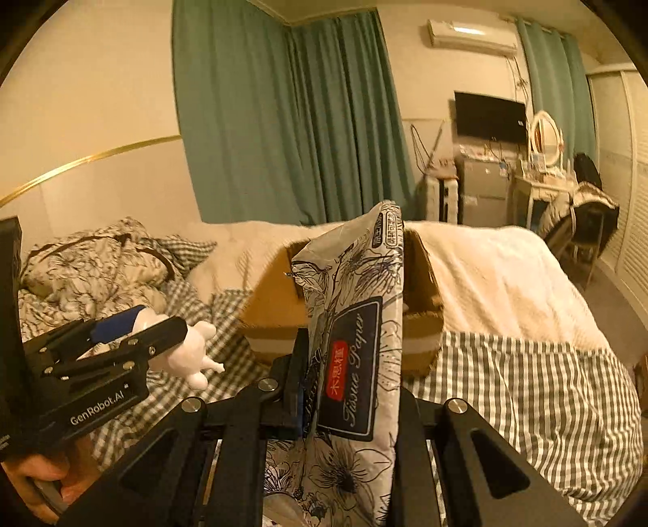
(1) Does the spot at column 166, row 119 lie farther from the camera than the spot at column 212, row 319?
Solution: yes
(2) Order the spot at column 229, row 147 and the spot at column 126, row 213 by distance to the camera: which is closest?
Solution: the spot at column 126, row 213
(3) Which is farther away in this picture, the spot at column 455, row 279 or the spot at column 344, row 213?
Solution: the spot at column 344, row 213
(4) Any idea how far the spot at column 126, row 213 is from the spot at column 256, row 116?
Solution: approximately 1127 mm
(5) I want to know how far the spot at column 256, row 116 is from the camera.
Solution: approximately 1388 mm
